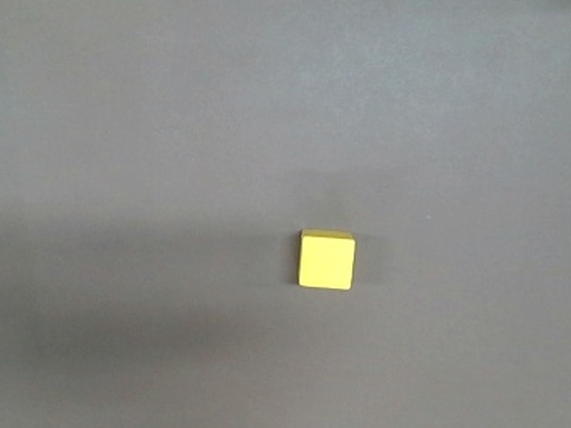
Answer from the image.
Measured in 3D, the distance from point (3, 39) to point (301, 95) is 29.3 cm.
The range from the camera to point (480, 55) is 59.1 cm.
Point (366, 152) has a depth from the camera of 60.5 cm.
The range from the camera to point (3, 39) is 59.3 cm.
